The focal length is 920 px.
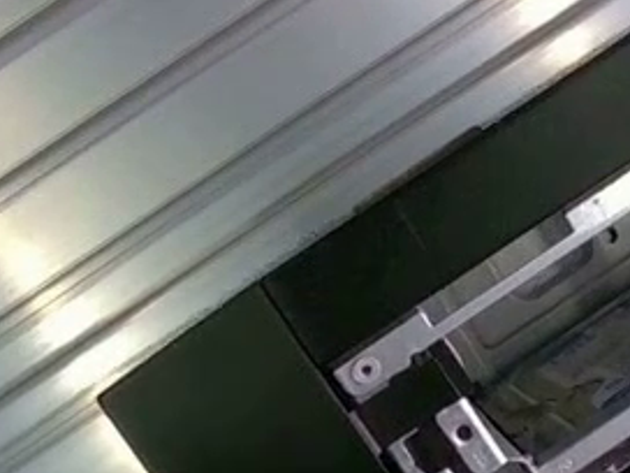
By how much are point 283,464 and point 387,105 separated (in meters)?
0.20

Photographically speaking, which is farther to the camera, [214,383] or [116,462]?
[116,462]

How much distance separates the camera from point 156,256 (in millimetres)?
338

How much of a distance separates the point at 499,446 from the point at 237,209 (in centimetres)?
18.1

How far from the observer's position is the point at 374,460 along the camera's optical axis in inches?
6.22

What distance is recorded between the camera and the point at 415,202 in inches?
6.25

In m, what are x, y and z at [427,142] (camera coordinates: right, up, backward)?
(0.041, 0.034, -0.336)

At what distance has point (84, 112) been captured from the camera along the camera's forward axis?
0.34m

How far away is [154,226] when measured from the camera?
338 millimetres

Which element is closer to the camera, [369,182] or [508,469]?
[508,469]

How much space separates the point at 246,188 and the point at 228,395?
7.24 inches

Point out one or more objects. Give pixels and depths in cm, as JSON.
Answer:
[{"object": "slats", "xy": [17, 188], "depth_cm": 34.0}, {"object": "case wall", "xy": [248, 469], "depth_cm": 15.9}]

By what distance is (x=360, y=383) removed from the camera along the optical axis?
0.16 meters

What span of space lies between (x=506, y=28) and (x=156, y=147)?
0.13m

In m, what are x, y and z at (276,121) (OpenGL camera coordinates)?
(-0.013, 0.040, -0.338)

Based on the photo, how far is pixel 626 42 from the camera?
159 millimetres

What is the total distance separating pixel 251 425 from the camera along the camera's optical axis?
15.9cm
